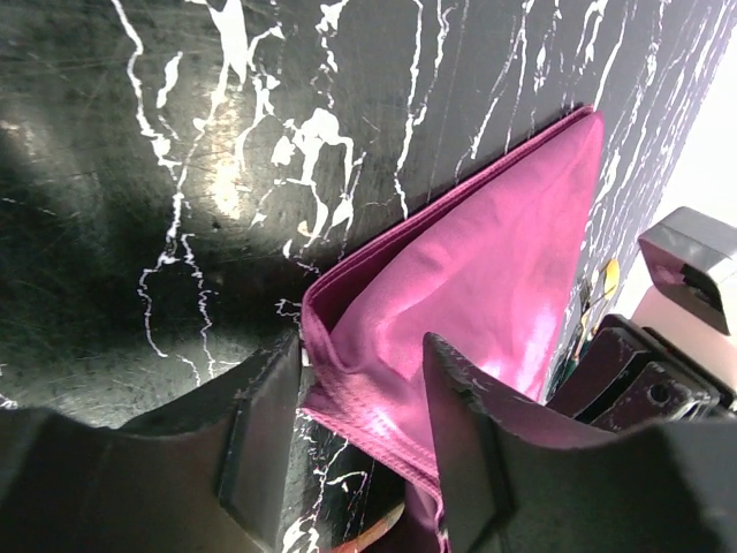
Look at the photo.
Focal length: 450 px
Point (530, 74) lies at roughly 20.6 centimetres from the camera.
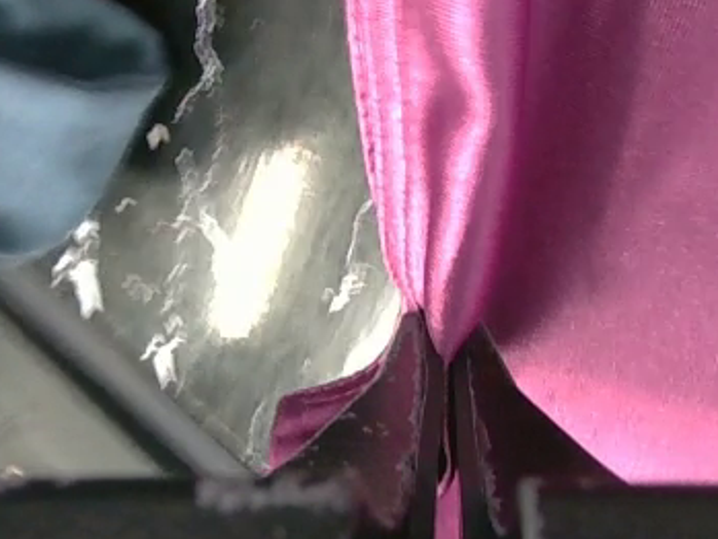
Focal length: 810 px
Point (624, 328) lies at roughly 14.4 centimetres from the camera.
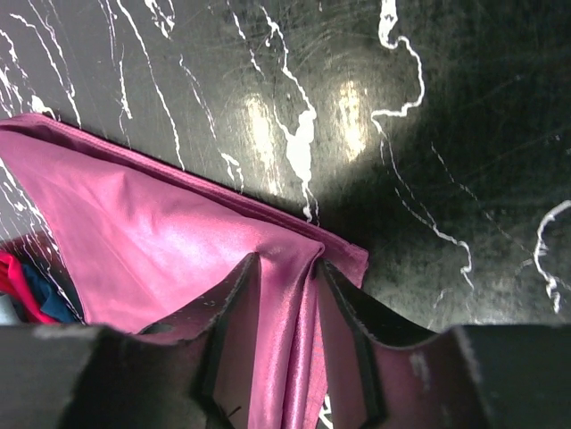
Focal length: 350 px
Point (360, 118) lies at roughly 11.5 centimetres from the camera.
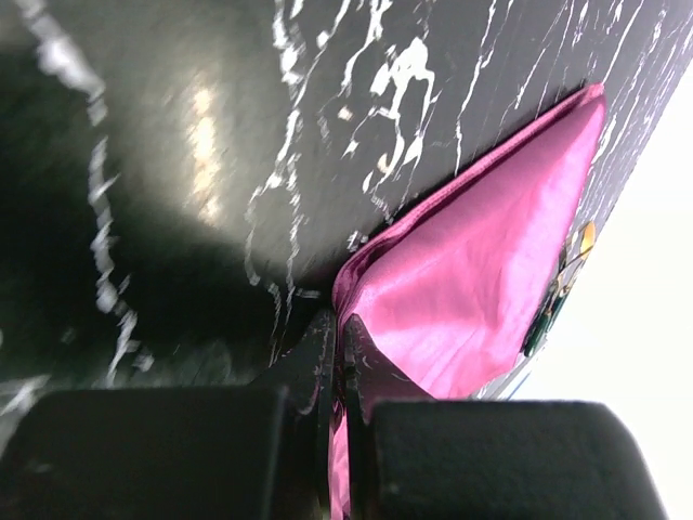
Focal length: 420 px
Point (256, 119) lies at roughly 9.3 centimetres from the camera.
